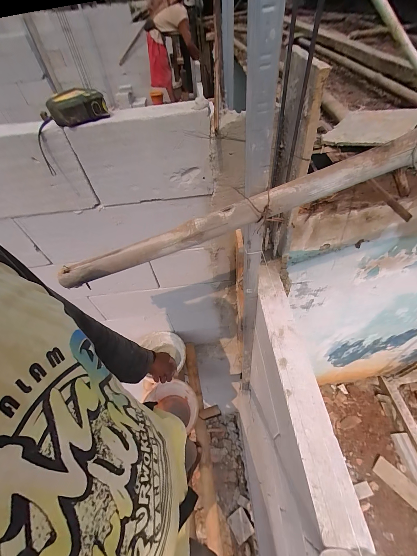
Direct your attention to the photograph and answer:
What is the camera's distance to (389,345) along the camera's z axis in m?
2.282

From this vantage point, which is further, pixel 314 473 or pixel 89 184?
pixel 89 184

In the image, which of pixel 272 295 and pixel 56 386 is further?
pixel 272 295

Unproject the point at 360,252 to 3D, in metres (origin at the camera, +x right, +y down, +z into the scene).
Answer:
(0.683, -0.116, 1.080)

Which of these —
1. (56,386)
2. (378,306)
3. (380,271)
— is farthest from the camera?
(378,306)

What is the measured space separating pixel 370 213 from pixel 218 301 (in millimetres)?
690

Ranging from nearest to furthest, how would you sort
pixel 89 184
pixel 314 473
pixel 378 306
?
pixel 314 473 → pixel 89 184 → pixel 378 306

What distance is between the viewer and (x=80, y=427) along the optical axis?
19.6 centimetres

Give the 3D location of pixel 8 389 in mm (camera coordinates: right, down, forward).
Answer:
(-130, 73, 156)

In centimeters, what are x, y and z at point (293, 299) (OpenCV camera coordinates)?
(47.2, 11.8, 133.8)

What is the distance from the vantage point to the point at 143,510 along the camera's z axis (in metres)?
0.232

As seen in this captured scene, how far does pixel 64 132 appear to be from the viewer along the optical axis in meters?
0.534

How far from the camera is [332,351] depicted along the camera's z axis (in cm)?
219.5

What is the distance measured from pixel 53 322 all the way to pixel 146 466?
181 millimetres

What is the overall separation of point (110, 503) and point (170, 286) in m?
0.829

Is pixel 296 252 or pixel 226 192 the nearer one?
pixel 226 192

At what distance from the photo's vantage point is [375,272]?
122.9 centimetres

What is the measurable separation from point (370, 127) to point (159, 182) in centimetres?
83.4

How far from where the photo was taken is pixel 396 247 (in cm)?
109.6

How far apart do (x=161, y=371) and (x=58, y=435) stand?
18.83 inches

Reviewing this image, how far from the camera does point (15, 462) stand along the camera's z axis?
0.145m

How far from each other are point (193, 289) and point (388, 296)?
1.227m

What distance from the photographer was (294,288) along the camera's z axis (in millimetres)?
1252
